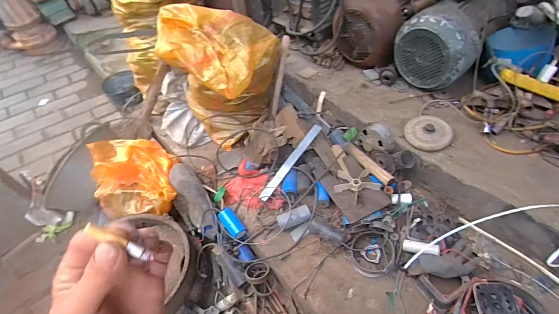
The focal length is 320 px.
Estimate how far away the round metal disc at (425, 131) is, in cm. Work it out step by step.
Edges: (403, 133), (454, 133)
Physical span ≈ 15.8 cm
Span in pixels = 454 - 403 = 51 px
Distance from the camera = focal length * physical span / span in pixels = 320 * 15.8 / 51 = 99.1 cm
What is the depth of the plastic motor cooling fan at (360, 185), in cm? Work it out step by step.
Edges: (333, 186), (381, 186)
Physical span ≈ 14.6 cm
Span in pixels = 381 - 333 = 48 px
Distance from the camera = focal length * physical span / span in pixels = 320 * 14.6 / 48 = 97.3 cm
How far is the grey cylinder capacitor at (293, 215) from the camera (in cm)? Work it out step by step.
Edges: (277, 224), (310, 211)
Physical span ≈ 11.1 cm
Span in pixels = sqrt((310 - 277)^2 + (224 - 211)^2) = 35 px
Distance from the camera = focal length * physical span / span in pixels = 320 * 11.1 / 35 = 101.5 cm
